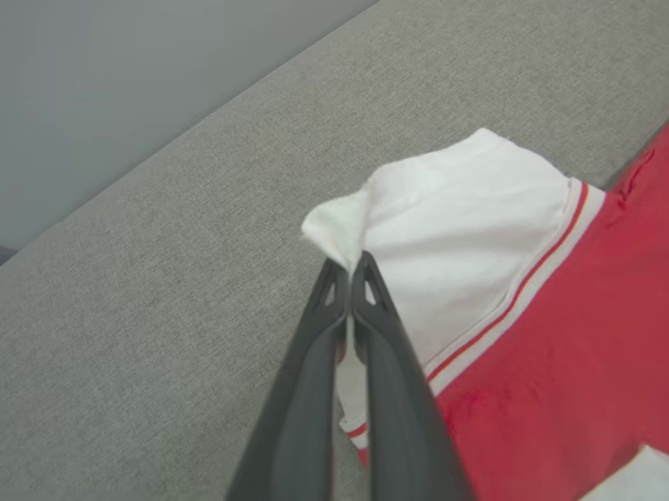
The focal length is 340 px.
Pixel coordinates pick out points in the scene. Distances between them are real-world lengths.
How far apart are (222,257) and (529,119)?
21.0cm

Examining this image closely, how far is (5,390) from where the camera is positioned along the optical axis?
20.6cm

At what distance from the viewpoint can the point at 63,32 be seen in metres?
0.32

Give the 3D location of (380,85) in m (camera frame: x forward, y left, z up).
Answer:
(0.237, -0.033, 0.118)

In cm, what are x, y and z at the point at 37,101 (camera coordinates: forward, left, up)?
(35.6, 32.6, 16.4)

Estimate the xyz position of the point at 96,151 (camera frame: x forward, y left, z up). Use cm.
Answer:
(44.5, 31.9, 13.4)

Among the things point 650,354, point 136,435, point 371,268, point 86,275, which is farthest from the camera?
point 86,275

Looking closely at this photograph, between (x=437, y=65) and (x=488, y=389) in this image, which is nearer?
(x=488, y=389)

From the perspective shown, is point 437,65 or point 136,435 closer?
point 136,435

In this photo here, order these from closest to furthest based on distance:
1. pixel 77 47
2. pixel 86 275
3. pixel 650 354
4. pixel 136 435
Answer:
1. pixel 650 354
2. pixel 136 435
3. pixel 86 275
4. pixel 77 47

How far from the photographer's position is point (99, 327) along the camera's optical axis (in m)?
0.21

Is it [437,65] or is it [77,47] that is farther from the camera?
[77,47]

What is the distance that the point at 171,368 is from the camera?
0.628ft

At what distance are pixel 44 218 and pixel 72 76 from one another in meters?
0.23

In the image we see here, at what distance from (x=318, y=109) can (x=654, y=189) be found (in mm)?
210

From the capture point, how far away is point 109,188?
0.27 meters

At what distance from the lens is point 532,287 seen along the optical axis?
0.520 feet

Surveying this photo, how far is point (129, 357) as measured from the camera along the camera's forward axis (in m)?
0.20

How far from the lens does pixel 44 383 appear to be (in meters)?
0.20

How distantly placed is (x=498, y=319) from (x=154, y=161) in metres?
0.26

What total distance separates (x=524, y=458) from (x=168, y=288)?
8.22 inches

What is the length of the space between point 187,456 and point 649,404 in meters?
0.23

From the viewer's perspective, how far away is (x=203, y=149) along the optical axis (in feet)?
0.82
